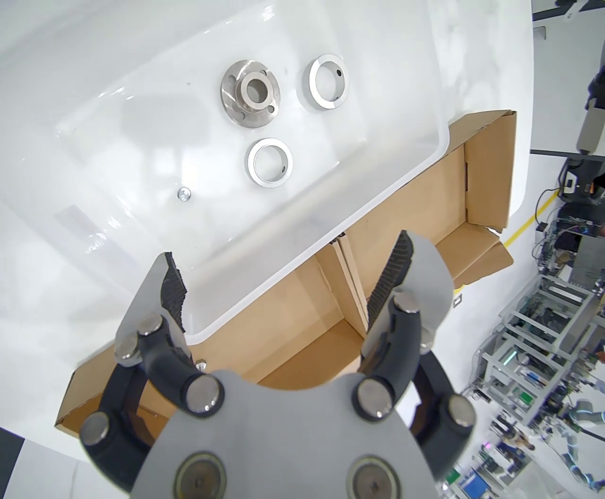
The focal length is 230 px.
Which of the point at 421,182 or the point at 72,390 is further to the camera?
the point at 421,182

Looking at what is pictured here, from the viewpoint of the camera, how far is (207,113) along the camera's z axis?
0.206m

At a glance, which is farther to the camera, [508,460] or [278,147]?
[508,460]

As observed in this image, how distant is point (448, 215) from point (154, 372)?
1.598 feet

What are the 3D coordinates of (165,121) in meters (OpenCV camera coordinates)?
(-0.111, -0.104, 0.196)

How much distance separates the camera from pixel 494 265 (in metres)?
0.437

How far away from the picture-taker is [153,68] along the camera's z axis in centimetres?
17.9

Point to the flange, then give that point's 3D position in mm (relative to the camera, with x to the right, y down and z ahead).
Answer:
(248, 93), at (-40, -130, 199)

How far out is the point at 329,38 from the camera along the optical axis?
0.732ft

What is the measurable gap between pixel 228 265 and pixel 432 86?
0.838ft

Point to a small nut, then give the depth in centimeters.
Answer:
(184, 193), 22.1 centimeters

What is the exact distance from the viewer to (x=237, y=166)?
23.4cm

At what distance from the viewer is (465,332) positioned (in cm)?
247.0

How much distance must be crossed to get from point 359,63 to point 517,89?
1.229ft

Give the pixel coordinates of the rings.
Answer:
(269, 163)

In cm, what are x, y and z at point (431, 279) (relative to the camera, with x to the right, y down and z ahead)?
(5.4, 1.5, 8.8)

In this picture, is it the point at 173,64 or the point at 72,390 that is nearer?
the point at 173,64

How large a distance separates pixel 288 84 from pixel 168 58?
0.107 meters

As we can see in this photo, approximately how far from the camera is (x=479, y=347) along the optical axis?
2880mm

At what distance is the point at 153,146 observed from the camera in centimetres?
19.9
